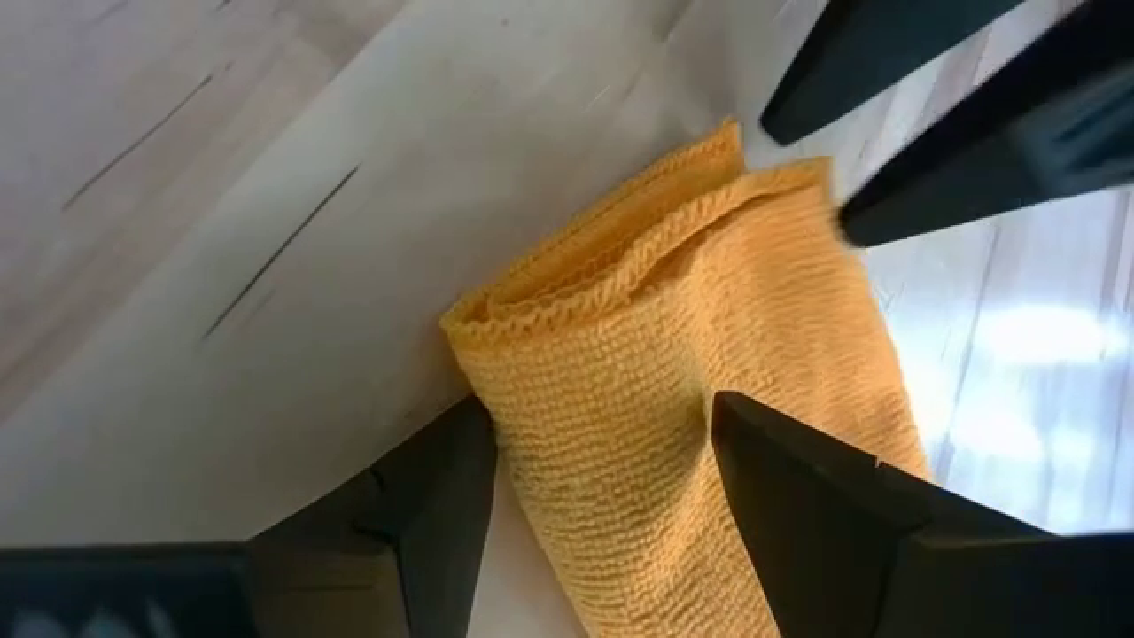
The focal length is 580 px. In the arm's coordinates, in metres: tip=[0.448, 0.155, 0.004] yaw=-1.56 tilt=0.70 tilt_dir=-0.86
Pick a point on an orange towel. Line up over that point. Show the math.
Orange towel: pixel (691, 295)
Going straight down, the gripper lands at: (624, 416)
Error right in the image ≈ 0.011 m
Error up in the image ≈ 0.023 m
Image right, in the arm's axes = (cos(yaw), sin(yaw)) = (cos(-1.56), sin(-1.56)) = (0.011, -1.000)
Image up, in the arm's axes = (-sin(yaw), cos(yaw)) = (1.000, 0.011)
Move = error right × image right + error up × image up = 0.011 × (0.011, -1.000) + 0.023 × (1.000, 0.011) = (0.023, -0.011) m
Target = tip + move = (0.448, 0.155) + (0.023, -0.011) = (0.471, 0.144) m
Length of the move = √(0.023² + (-0.011)²) = 0.025 m
Lined up to begin with (within 0.02 m)? 0.025 ≥ 0.02, so no
